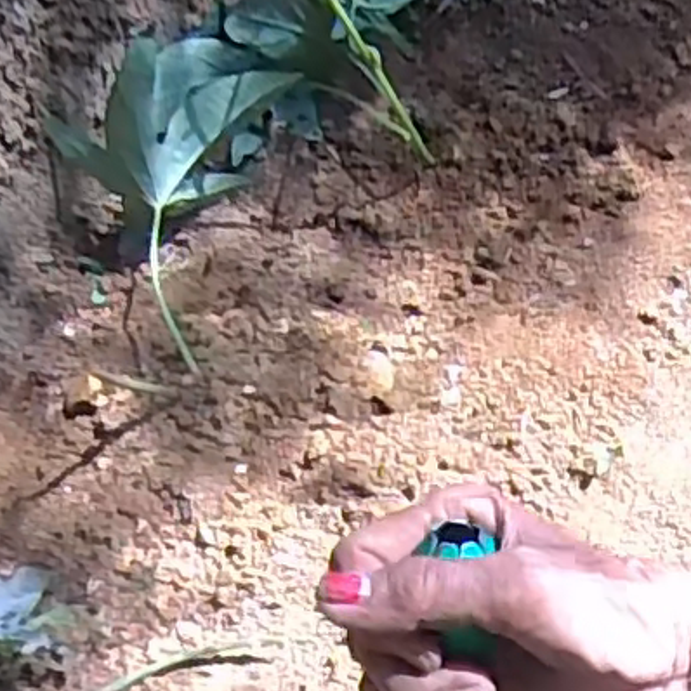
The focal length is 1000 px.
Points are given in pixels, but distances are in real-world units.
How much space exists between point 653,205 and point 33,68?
14.95 inches

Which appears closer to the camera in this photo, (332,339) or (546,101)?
(332,339)

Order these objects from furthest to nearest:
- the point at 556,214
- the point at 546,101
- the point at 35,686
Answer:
the point at 546,101 > the point at 556,214 > the point at 35,686

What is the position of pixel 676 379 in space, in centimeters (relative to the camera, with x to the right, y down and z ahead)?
(19.4, 1.9, 57.3)

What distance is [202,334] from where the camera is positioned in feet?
2.021

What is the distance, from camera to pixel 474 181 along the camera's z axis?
67.9 cm

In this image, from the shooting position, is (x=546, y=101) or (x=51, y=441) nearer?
(x=51, y=441)

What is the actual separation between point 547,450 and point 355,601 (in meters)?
0.307

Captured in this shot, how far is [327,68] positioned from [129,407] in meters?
0.281

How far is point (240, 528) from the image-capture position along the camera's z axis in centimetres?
54.5

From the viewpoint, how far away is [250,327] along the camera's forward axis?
622 millimetres

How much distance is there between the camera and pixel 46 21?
1.990 ft

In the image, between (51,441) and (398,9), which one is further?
(398,9)

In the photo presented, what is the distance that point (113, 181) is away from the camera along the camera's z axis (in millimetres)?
636

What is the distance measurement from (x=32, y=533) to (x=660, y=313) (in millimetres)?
384

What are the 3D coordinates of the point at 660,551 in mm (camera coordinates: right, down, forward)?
(168, 109, 509)

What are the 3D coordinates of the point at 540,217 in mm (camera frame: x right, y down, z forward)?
(128, -83, 660)

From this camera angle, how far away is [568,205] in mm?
658

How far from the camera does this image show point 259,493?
552mm

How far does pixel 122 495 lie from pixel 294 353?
0.125 m

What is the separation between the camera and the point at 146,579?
0.541 metres

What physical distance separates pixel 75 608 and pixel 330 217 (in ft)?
0.964

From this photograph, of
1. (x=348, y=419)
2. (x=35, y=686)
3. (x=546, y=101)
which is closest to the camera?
(x=35, y=686)
